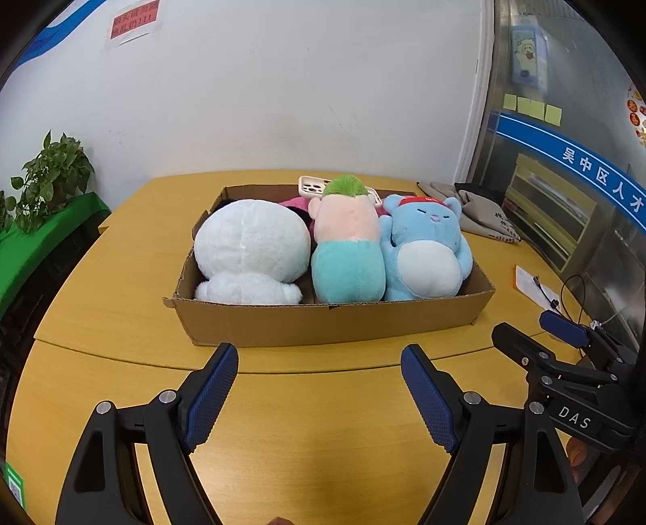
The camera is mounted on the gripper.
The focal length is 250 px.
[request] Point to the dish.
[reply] I can't tell, because I don't see any dish.
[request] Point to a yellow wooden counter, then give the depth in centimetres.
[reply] (x=303, y=424), 23.4 centimetres
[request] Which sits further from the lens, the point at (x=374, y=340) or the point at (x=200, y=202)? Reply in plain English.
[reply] The point at (x=200, y=202), I'd say.
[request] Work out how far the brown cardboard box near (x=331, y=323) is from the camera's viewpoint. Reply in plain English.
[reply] Roughly 28.3 centimetres from the viewpoint.
